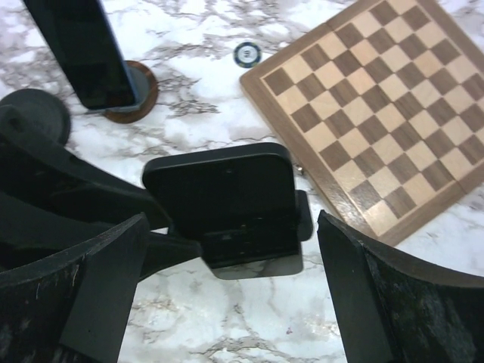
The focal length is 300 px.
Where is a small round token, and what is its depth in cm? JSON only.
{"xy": [247, 53], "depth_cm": 42.4}
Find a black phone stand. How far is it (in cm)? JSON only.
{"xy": [258, 249], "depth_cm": 19.7}
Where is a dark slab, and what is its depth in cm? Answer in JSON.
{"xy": [84, 53], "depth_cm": 31.7}
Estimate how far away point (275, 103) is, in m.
0.388
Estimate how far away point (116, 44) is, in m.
0.316
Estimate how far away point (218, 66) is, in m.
0.424
